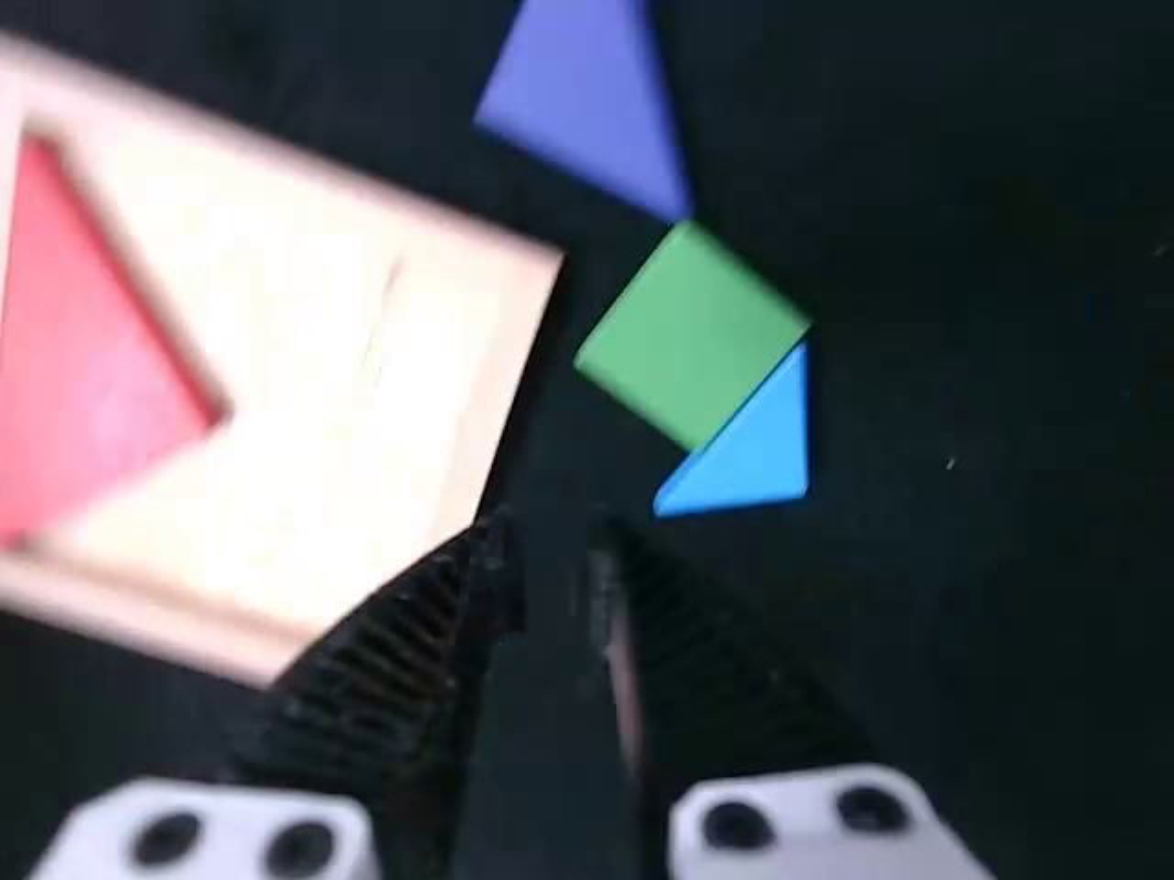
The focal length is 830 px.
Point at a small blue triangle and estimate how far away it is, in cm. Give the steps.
Location: (749, 451)
Endpoints: (726, 423), (804, 496)
Apparent size = √((804 - 726)² + (496 - 423)²) = 107 px
Actual size ≈ 2.6 cm
Distance = focal length × actual size / apparent size = 830 × 2.6 / 107 = 20.2 cm
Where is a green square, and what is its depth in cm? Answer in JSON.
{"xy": [690, 334], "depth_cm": 18.4}
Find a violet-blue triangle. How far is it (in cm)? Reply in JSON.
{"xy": [584, 92], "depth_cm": 17.2}
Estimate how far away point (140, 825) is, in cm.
7.3
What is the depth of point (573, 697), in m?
0.224
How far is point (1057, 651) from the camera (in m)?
0.215
